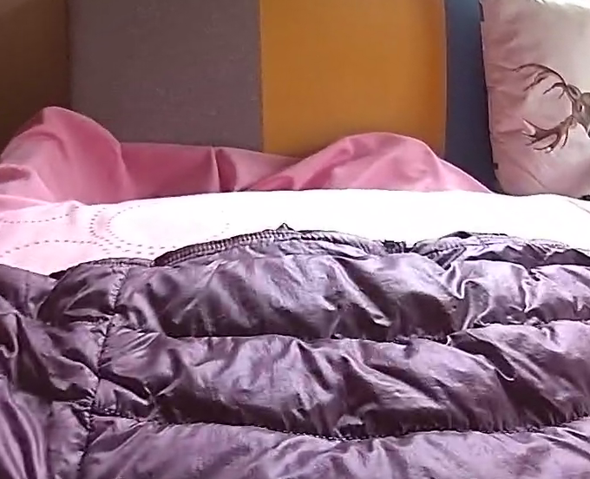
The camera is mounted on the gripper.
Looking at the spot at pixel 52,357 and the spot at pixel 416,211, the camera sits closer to the spot at pixel 52,357.
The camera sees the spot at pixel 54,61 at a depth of 47 inches.
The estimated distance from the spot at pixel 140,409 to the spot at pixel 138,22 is 38 inches.
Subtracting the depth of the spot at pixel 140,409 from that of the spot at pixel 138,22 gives 31 inches.
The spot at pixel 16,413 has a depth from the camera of 7 inches.
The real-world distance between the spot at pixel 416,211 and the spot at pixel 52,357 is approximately 14 inches.
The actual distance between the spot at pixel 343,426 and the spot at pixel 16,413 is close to 5 inches.
